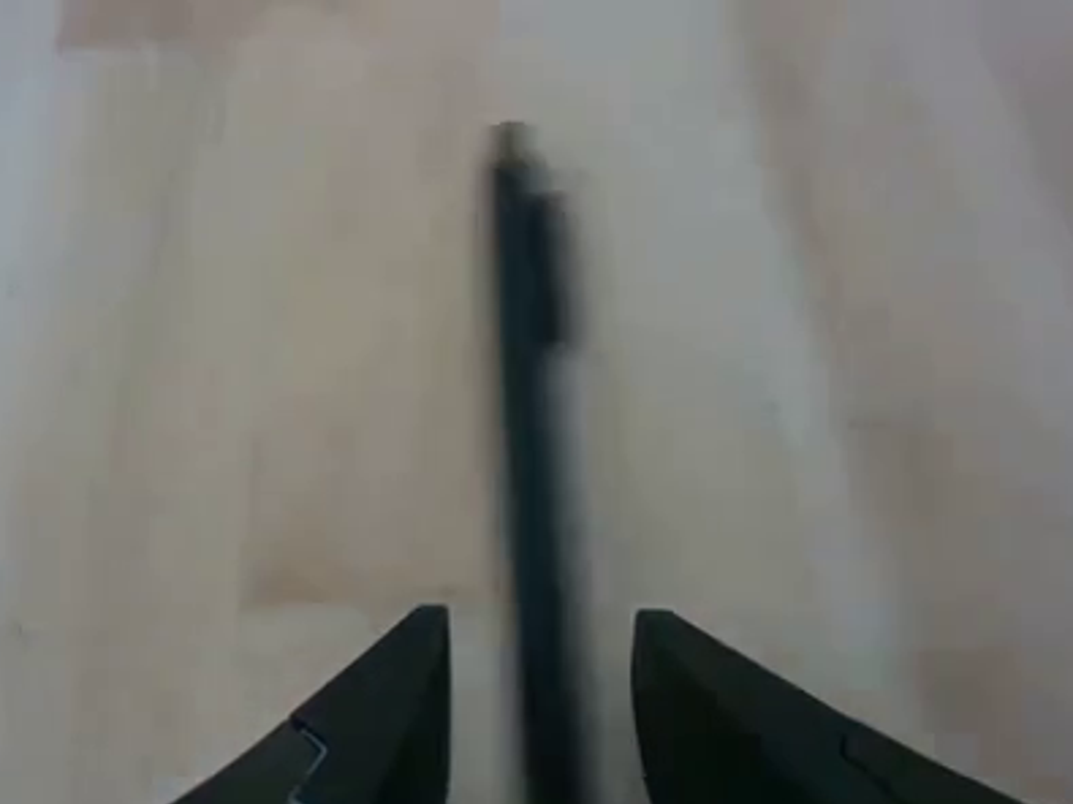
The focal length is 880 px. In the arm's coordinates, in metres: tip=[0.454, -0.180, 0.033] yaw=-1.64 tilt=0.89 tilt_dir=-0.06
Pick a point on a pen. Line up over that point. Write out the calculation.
Pen: at (533, 349)
Where the gripper would land: (535, 701)
Offset right in the image ~ 0.002 m
Offset up in the image ~ 0.062 m
Image right, in the arm's axes = (cos(yaw), sin(yaw)) = (cos(-1.64), sin(-1.64)) = (-0.069, -0.998)
Image up, in the arm's axes = (-sin(yaw), cos(yaw)) = (0.998, -0.069)
Move = offset right * image right + offset up * image up = 0.002 * (-0.069, -0.998) + 0.062 * (0.998, -0.069) = (0.062, -0.006) m
Target = tip + move = (0.454, -0.180) + (0.062, -0.006) = (0.516, -0.186) m
Length of the move = sqrt(0.062**2 + (-0.006)**2) = 0.062 m
Already lined up (within 0.02 m)? 0.062 >= 0.02, so no
